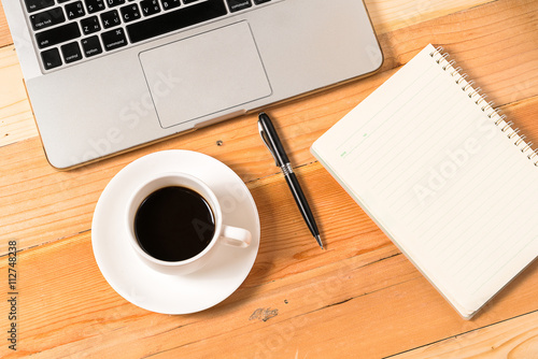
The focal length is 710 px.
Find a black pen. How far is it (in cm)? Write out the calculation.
Position in the image: (287, 171)
Endpoints: (259, 114), (322, 248)
Size in pixels = sqrt((322 - 259)^2 + (248 - 114)^2) = 148 px
Real size ≈ 13.9 cm
Distance = focal length * real size / size in pixels = 710 * 13.9 / 148 = 66.7 cm
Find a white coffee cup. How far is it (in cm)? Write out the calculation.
Position in the image: (217, 217)
Endpoints: (130, 196), (244, 247)
Size in pixels = sqrt((244 - 130)^2 + (247 - 196)^2) = 125 px
Real size ≈ 10.6 cm
Distance = focal length * real size / size in pixels = 710 * 10.6 / 125 = 60.2 cm
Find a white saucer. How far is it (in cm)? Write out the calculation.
Position in the image: (160, 283)
Endpoints: (102, 270), (253, 201)
Size in pixels = sqrt((253 - 102)^2 + (270 - 201)^2) = 166 px
Real size ≈ 14.8 cm
Distance = focal length * real size / size in pixels = 710 * 14.8 / 166 = 63.3 cm
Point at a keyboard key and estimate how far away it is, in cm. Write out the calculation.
Position in the image: (57, 34)
Endpoints: (38, 41), (79, 29)
Size in pixels = sqrt((79 - 38)^2 + (41 - 29)^2) = 43 px
Real size ≈ 3.9 cm
Distance = focal length * real size / size in pixels = 710 * 3.9 / 43 = 64.4 cm
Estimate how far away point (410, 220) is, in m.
0.648
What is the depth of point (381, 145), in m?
0.662
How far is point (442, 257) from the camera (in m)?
0.640
